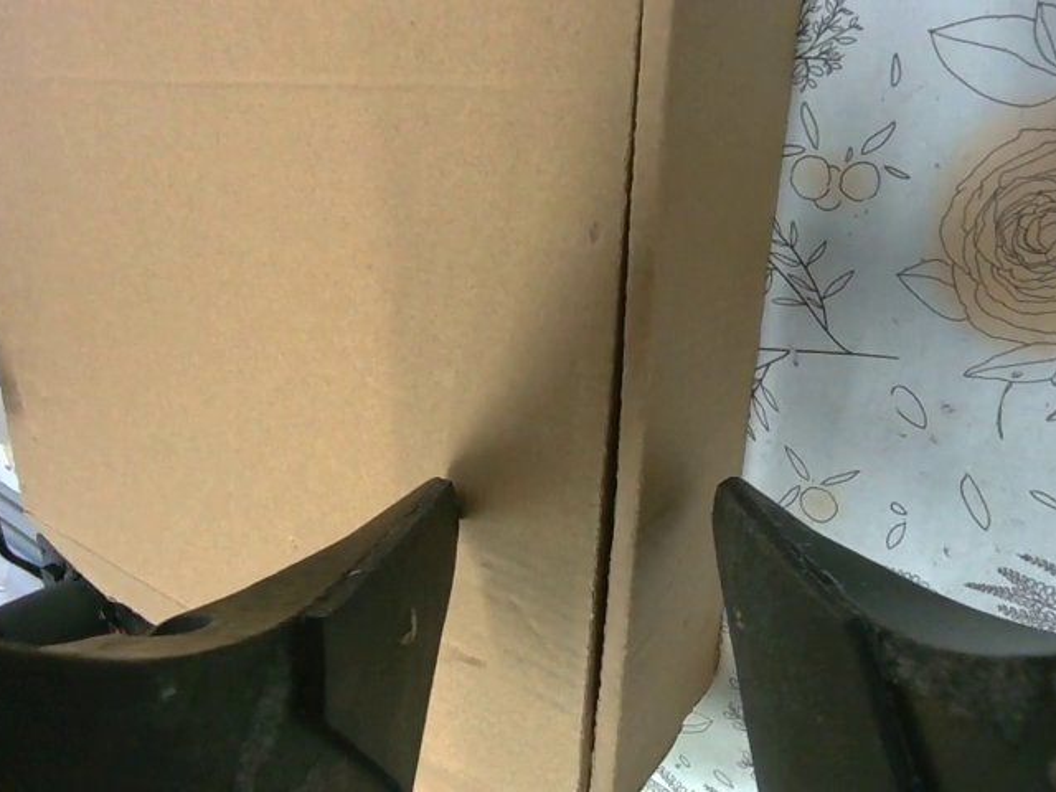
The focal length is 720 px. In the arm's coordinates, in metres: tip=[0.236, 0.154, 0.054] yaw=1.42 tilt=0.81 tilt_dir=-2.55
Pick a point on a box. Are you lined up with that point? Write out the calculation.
Box: pixel (370, 226)
Where the gripper would land if lowered vertically: (585, 491)
Error right in the picture ≈ -0.040 m
Error up in the picture ≈ 0.054 m
Picture right, in the arm's axes = (cos(yaw), sin(yaw)) = (cos(1.42), sin(1.42)) = (0.150, 0.989)
Picture up, in the arm's axes = (-sin(yaw), cos(yaw)) = (-0.989, 0.150)
Move = error right × picture right + error up × picture up = -0.040 × (0.150, 0.989) + 0.054 × (-0.989, 0.150) = (-0.059, -0.031) m
Target = tip + move = (0.236, 0.154) + (-0.059, -0.031) = (0.177, 0.123) m
Distance to move = √((-0.059)² + (-0.031)²) = 0.067 m
Lined up (within 0.02 m)? 0.067 ≥ 0.02, so no
